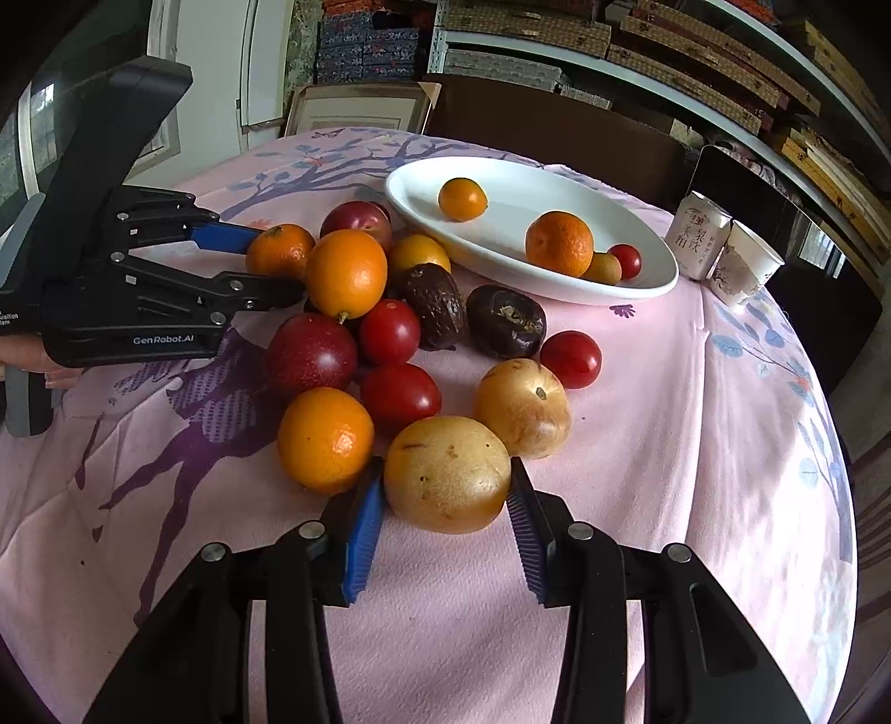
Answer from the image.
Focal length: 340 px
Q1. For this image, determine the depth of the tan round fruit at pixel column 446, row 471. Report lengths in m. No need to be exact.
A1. 0.10 metres

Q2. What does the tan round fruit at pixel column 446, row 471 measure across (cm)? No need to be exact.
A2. 4 centimetres

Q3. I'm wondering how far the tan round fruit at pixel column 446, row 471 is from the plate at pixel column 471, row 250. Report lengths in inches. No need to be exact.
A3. 5 inches

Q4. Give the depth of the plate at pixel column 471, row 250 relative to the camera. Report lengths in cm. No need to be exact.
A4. 18 centimetres

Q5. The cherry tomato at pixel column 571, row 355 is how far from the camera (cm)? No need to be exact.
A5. 16 centimetres

